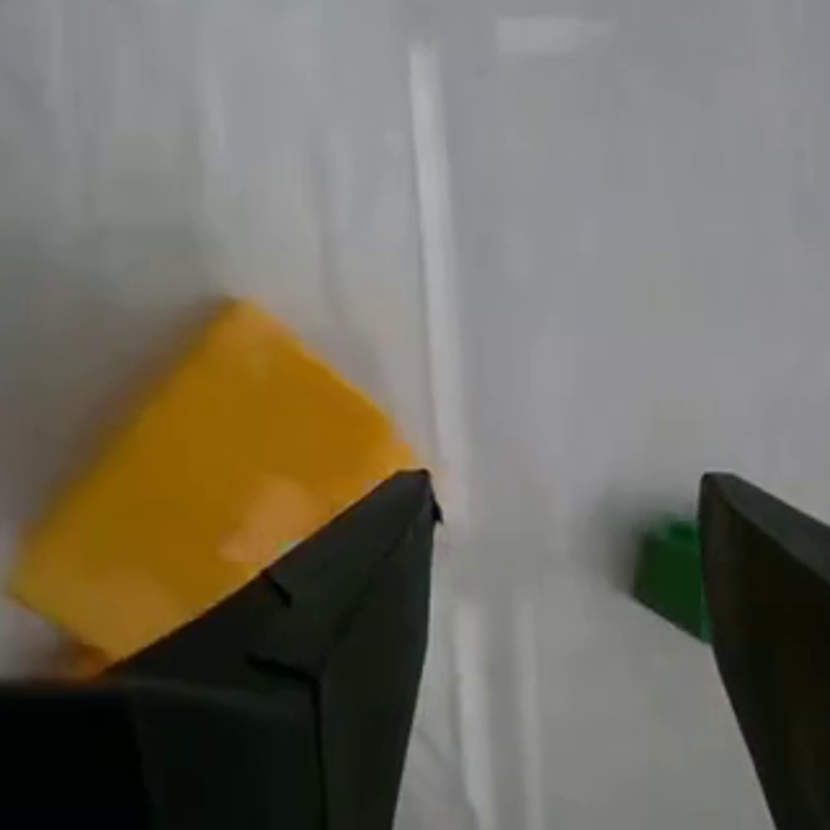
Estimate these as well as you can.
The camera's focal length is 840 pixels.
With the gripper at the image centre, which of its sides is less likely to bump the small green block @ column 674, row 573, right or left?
left

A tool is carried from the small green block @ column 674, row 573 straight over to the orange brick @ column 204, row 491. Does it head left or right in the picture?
left

